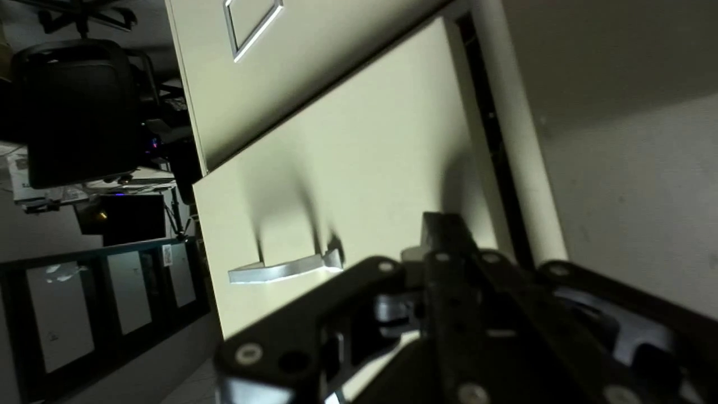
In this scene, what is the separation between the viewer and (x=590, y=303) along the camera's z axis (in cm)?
10.9

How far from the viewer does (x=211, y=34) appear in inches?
15.29

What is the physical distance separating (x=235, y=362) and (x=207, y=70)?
0.382m

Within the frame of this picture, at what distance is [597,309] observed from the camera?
108mm

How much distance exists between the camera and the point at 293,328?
96 mm

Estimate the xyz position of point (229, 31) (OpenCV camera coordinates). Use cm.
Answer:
(-11.3, -14.7, 35.2)

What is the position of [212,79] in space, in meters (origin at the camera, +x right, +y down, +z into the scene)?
(-0.145, -0.120, 0.399)

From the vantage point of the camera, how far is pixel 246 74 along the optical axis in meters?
0.344

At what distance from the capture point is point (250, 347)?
0.091 metres

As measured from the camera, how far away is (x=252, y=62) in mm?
332

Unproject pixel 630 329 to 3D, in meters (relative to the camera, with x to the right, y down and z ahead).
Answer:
(0.067, 0.031, 0.102)

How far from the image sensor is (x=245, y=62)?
34.2 centimetres

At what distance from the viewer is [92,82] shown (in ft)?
5.656
